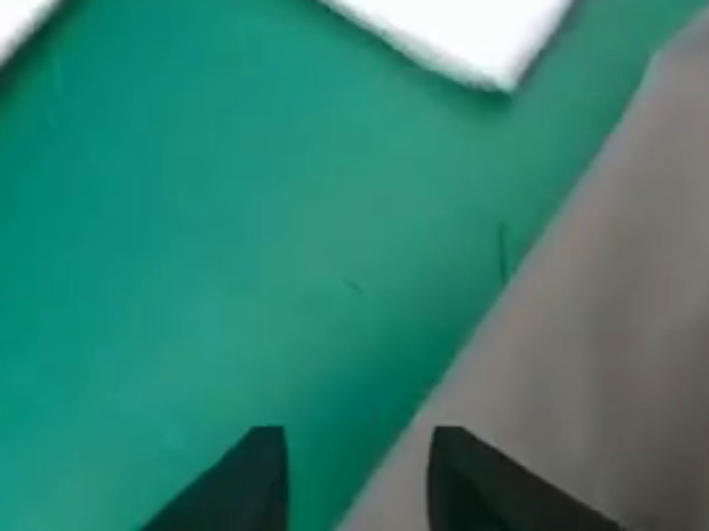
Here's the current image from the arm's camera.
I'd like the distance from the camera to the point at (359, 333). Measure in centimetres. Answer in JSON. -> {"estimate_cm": 14.4}
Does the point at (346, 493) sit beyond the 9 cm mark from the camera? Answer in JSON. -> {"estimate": true}
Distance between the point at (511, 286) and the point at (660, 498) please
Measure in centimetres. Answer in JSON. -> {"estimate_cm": 4.0}
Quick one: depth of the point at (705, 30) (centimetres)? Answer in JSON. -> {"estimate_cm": 14.6}
